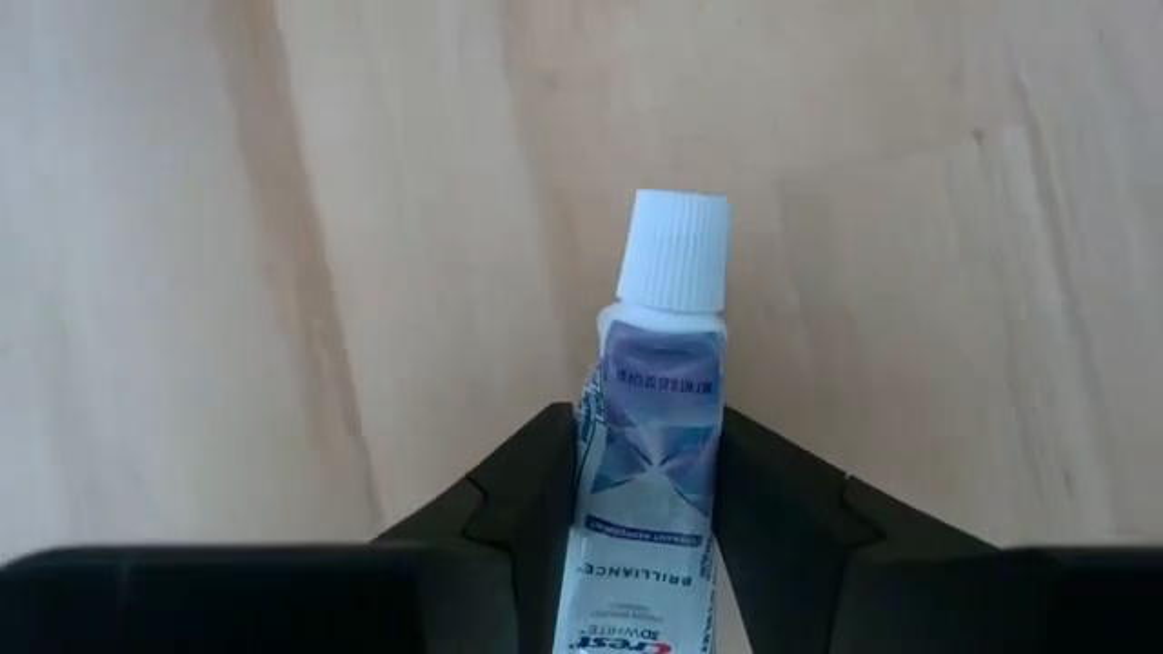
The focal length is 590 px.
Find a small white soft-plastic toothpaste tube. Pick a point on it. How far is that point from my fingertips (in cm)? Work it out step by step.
Where the fingertips would meet: at (640, 435), depth ≈ 11.0 cm
Small white soft-plastic toothpaste tube: at (636, 605), depth ≈ 9.4 cm
Forward = object depth - fingertip depth = 9.4 - 11.0 = -1.6 cm
Right of the fingertips ≈ -0.2 cm
Down from the fingertips ≈ 2.5 cm
Straight-line distance = sqrt(forward^2 + right^2 + down^2) = sqrt((-1.6)^2 + (-0.2)^2 + 2.5^2) = 3.0 cm
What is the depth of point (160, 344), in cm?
12.8
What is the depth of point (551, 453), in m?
0.084
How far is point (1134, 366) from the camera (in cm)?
10.6
